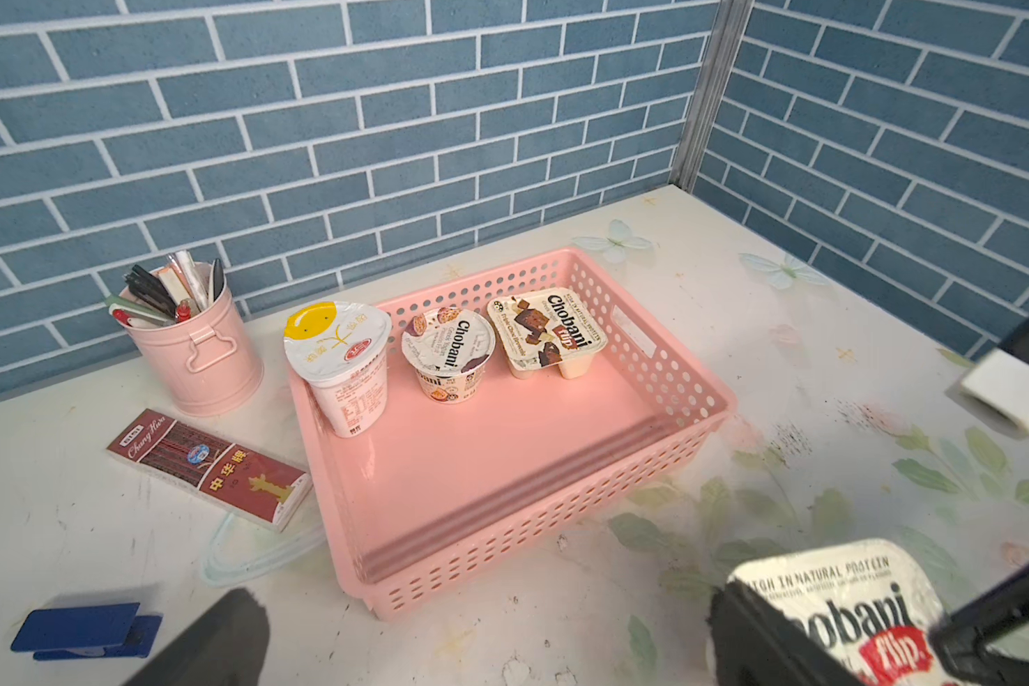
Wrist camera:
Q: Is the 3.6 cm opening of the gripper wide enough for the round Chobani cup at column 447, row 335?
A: no
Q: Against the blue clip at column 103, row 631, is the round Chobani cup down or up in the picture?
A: up
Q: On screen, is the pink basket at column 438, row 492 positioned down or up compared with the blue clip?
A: up
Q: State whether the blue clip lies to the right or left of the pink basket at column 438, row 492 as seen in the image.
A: left
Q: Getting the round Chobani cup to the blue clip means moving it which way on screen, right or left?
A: left
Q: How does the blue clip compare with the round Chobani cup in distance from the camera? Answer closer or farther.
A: closer
